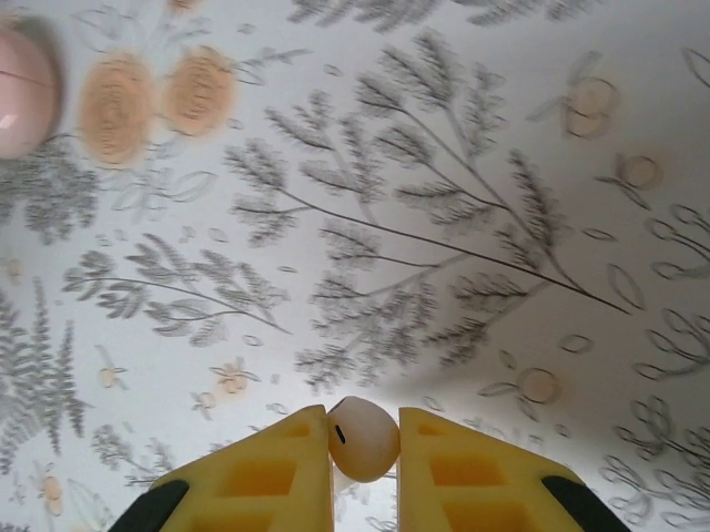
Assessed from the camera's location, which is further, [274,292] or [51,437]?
[51,437]

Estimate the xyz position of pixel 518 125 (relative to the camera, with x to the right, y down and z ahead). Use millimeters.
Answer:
(39, -34, 106)

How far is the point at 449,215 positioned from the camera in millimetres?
114

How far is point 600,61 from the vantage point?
0.321 feet

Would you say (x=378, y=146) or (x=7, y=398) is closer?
(x=378, y=146)

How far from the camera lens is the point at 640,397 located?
9.8 centimetres

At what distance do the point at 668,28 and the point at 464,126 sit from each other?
4.6 centimetres

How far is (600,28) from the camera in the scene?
0.098 metres

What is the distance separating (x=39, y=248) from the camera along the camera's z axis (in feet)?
0.611

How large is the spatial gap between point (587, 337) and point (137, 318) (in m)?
0.151

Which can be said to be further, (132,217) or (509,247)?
(132,217)

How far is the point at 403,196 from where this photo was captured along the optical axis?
0.389 ft

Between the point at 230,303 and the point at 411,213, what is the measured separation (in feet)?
0.225

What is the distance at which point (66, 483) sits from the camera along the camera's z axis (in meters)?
0.186

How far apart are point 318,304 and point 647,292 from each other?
0.277 feet

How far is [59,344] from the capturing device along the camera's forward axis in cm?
18.4

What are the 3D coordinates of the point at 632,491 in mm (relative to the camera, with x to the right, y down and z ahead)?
(64, 52, 99)

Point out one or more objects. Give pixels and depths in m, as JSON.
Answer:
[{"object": "table", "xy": [466, 166], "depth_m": 0.111}]
